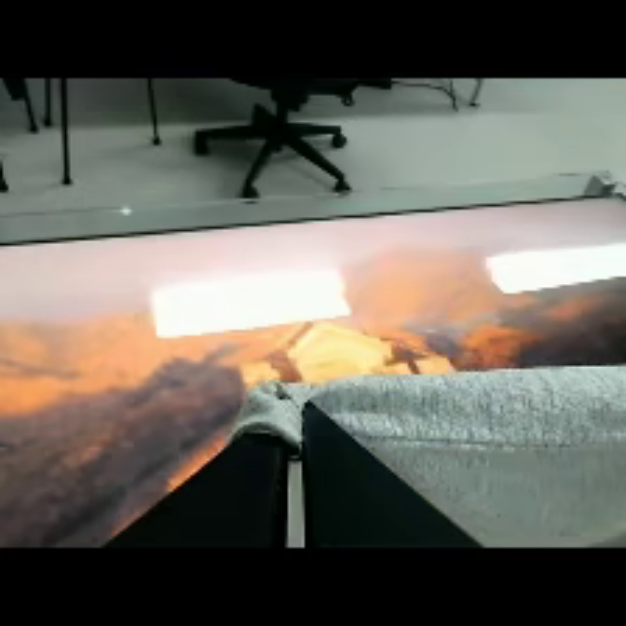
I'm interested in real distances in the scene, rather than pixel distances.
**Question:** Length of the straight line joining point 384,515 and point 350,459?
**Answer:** 2.5 centimeters

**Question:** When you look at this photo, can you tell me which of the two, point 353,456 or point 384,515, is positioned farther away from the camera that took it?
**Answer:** Point 353,456

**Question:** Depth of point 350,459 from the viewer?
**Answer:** 13.3 centimeters

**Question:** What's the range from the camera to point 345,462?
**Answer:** 13.2 centimeters

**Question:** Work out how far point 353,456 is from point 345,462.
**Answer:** 0.3 centimeters

